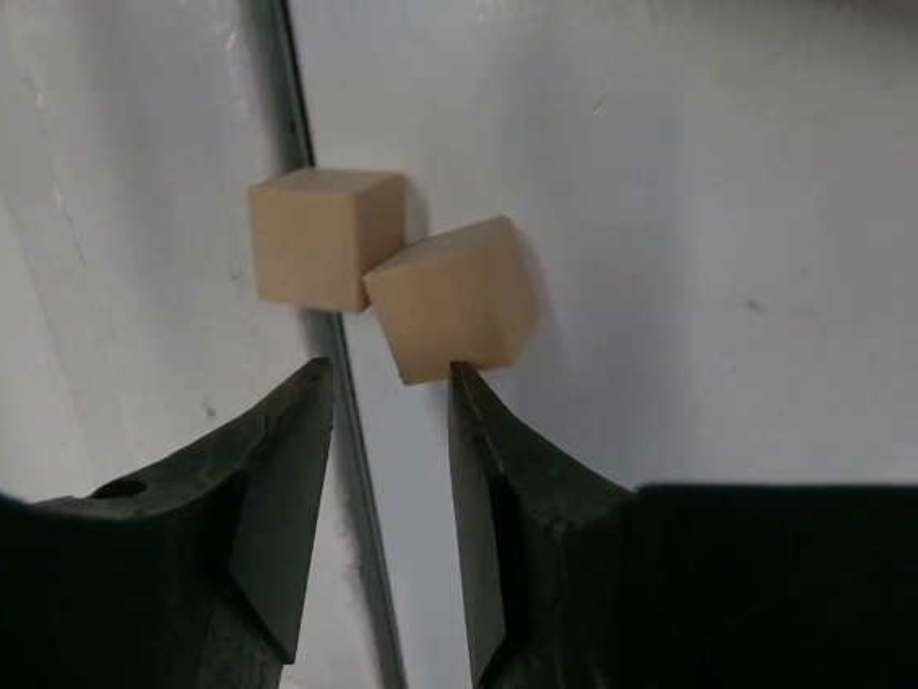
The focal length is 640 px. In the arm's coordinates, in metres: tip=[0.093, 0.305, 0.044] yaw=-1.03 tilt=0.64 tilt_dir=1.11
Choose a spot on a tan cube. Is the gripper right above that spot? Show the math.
Tan cube: pixel (454, 298)
Spot straight below the gripper: (397, 364)
Offset right in the image ≈ 0.013 m
Offset up in the image ≈ 0.018 m
Image right, in the arm's axes = (cos(yaw), sin(yaw)) = (cos(-1.03), sin(-1.03)) = (0.515, -0.857)
Image up, in the arm's axes = (-sin(yaw), cos(yaw)) = (0.857, 0.515)
Move = offset right × image right + offset up × image up = 0.013 × (0.515, -0.857) + 0.018 × (0.857, 0.515) = (0.022, -0.002) m
New position = tip + move = (0.093, 0.305) + (0.022, -0.002) = (0.115, 0.303) m
Length of the move = √(0.022² + (-0.002)²) = 0.022 m
Lined up (within 0.02 m)? 0.022 ≥ 0.02, so no
